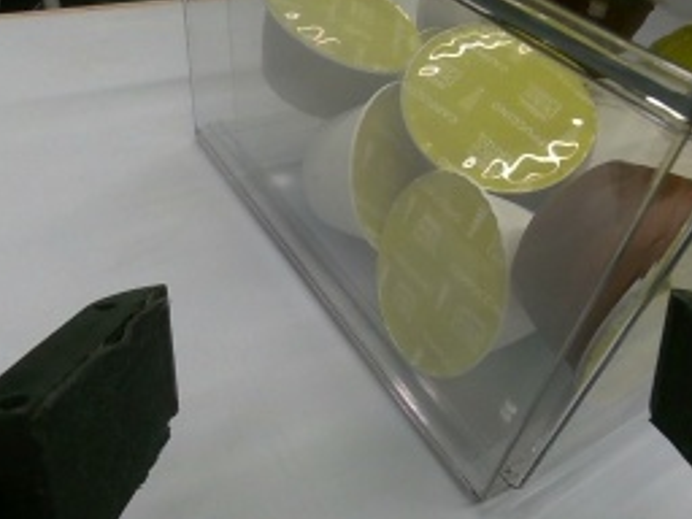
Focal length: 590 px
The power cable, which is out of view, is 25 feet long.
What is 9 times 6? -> Nine times six is 54.
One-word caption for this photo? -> Pods
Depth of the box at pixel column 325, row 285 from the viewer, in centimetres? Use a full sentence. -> As far as I can tell, the box at pixel column 325, row 285 is 19.3 cm from the camera.
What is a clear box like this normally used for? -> Storing and displaying small items
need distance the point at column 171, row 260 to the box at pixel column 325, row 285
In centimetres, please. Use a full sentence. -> Measured point to point, the point at column 171, row 260 and the box at pixel column 325, row 285 are 5.4 cm apart.
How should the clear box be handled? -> Hold it gently but firmly by its sides and keep it level so nothing spills out.
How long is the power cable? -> 25 feet
